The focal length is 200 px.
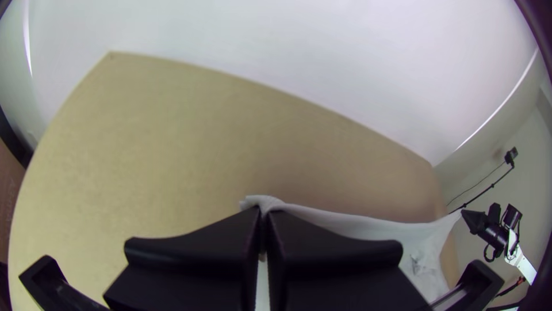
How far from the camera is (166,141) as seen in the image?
24.9 cm

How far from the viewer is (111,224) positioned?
0.537 feet

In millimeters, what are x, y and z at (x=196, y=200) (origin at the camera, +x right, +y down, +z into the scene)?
(-80, 51, 225)

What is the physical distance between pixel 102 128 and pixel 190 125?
13.8 cm

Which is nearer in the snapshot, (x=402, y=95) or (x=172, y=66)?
(x=172, y=66)

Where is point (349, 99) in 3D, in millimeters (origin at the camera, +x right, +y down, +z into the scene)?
(219, -150, 460)

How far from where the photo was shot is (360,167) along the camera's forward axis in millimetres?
397

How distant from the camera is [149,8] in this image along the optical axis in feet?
0.812

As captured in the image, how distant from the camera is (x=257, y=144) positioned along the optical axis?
0.313 meters

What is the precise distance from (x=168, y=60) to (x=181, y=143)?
0.701ft

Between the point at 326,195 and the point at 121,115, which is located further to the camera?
the point at 326,195

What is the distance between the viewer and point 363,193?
0.356m

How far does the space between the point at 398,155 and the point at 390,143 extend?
0.154 ft

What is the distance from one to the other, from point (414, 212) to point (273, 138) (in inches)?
17.47

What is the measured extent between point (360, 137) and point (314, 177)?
0.234 m

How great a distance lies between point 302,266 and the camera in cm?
3.7

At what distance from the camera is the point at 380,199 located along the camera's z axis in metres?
0.370

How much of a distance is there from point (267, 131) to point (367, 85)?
29.8 centimetres

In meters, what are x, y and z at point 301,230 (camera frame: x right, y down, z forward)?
(0.013, 0.024, 0.063)

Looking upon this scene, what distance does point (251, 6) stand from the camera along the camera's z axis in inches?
10.94

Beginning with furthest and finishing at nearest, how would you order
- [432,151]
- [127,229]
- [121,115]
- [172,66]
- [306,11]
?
1. [432,151]
2. [172,66]
3. [306,11]
4. [121,115]
5. [127,229]

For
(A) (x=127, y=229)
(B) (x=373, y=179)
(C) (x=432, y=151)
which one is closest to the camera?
(A) (x=127, y=229)

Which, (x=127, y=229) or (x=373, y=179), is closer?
(x=127, y=229)
